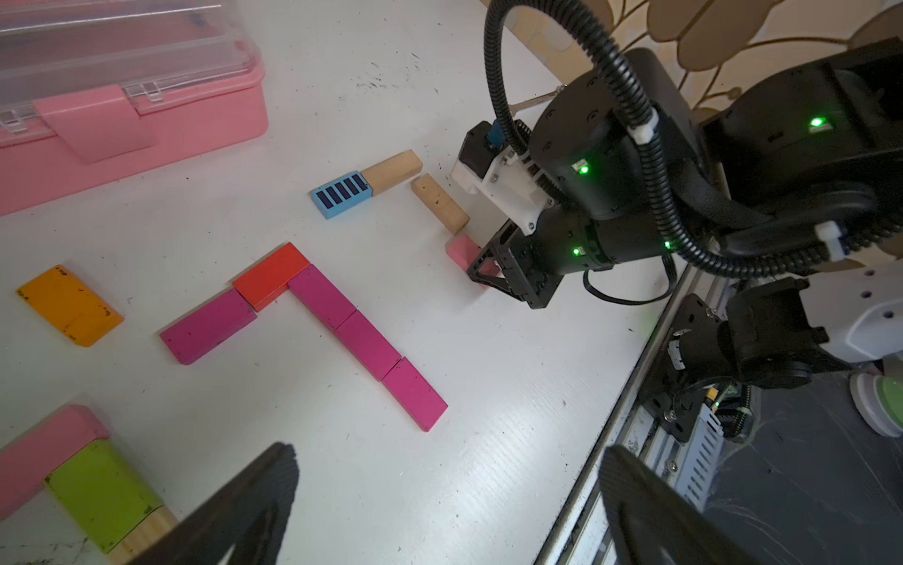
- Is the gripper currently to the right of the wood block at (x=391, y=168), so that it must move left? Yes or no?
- yes
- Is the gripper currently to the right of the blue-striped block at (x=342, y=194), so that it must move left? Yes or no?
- yes
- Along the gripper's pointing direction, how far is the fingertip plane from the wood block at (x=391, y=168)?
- 32.6 centimetres
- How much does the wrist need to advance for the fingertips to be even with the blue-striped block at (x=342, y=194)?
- 27.7 centimetres
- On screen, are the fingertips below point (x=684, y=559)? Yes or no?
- no
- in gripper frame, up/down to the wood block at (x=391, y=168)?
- 3.1 centimetres up
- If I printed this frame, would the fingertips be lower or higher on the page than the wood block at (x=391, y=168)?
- lower
